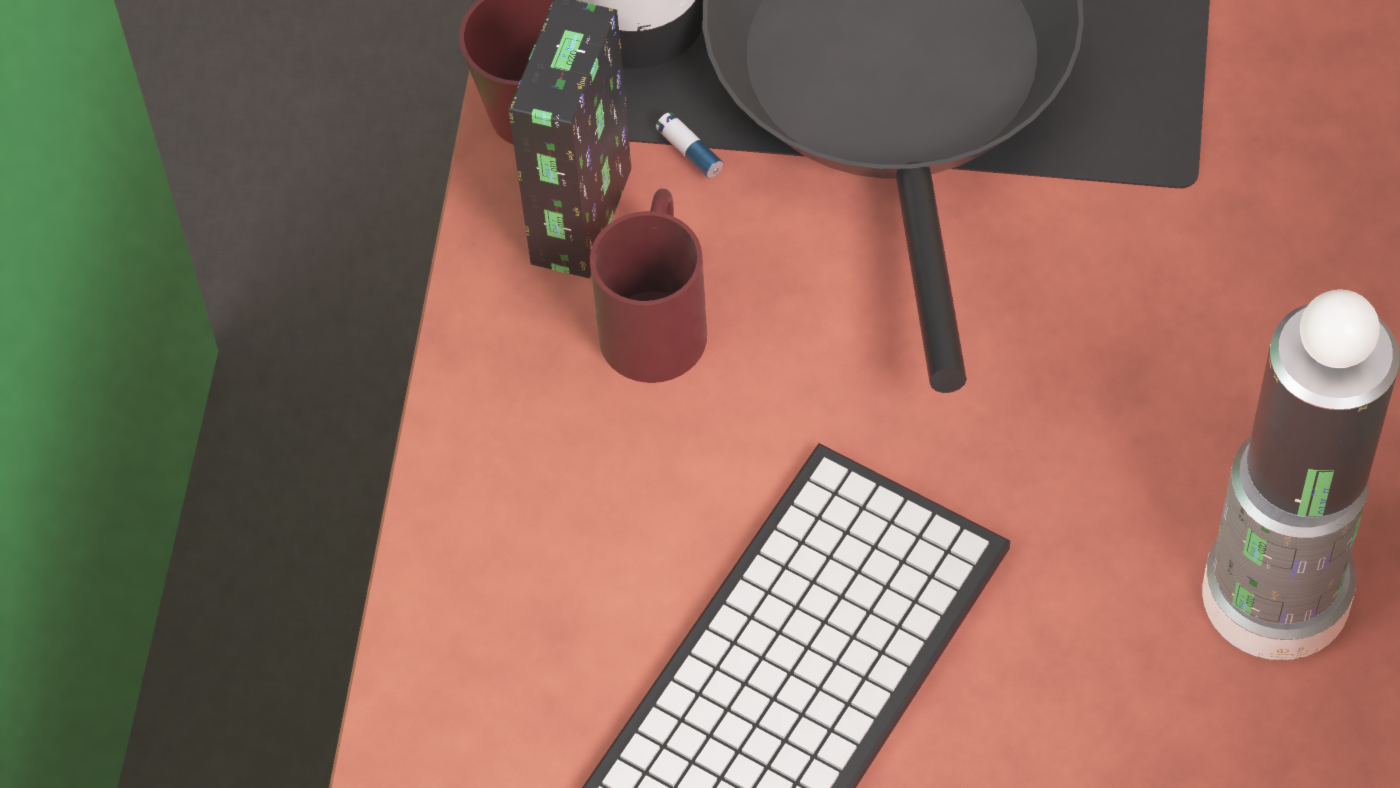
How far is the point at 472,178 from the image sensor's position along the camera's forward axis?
2.13 metres

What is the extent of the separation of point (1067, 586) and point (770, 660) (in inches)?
7.15

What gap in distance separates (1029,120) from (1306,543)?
1.244 feet

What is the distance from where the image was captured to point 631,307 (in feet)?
6.49

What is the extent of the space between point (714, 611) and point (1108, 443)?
26.2 centimetres

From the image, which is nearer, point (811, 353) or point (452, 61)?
point (811, 353)

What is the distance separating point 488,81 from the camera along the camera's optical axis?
2072 millimetres

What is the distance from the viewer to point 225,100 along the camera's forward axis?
124.76 inches

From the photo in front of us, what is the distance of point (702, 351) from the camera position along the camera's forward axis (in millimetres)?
2055

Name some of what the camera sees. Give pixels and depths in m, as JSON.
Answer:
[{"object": "box", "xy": [571, 134], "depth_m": 1.957}, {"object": "ball", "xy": [1339, 328], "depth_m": 1.695}]

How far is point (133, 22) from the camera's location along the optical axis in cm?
322.0

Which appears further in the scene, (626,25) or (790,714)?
(626,25)

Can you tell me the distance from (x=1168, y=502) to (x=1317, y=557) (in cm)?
16.7

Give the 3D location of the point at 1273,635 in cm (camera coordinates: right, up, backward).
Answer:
(32.4, -13.7, -191.0)

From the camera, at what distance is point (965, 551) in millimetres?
1962

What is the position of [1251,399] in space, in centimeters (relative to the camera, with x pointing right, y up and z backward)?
(33.1, -0.3, -202.8)

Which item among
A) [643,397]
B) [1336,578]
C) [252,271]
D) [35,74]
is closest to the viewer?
[1336,578]

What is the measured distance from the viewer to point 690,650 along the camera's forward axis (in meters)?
1.94
